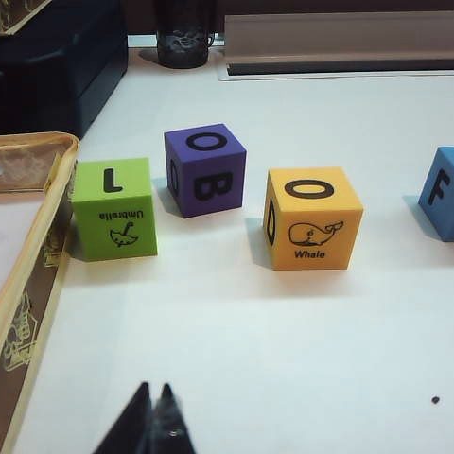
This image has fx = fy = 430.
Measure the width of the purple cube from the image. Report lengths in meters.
about 0.065 meters
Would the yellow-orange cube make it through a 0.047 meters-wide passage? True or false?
false
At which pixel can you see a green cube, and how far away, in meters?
113,209, 0.274 meters
